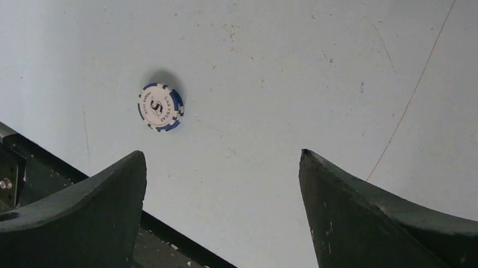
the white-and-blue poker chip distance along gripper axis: 0.100 m
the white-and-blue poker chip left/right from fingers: left: 0.052 m
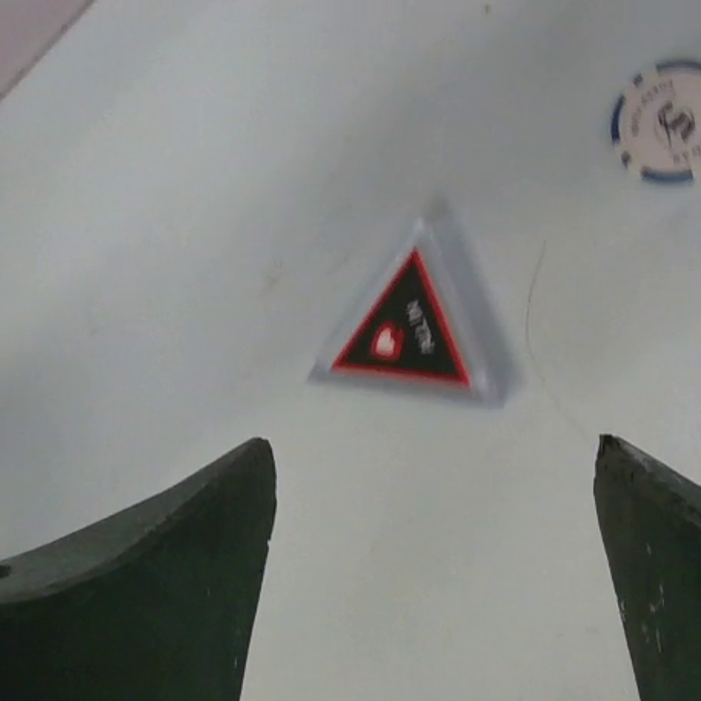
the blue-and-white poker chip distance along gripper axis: 0.117 m
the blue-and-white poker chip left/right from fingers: right: 0.078 m
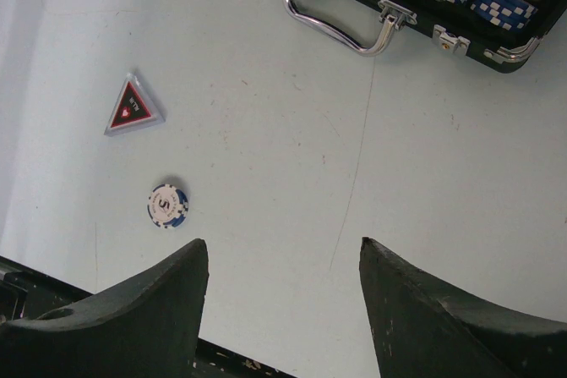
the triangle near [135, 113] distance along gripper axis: 0.229 m
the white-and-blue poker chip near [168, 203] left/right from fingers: left: 0.112 m
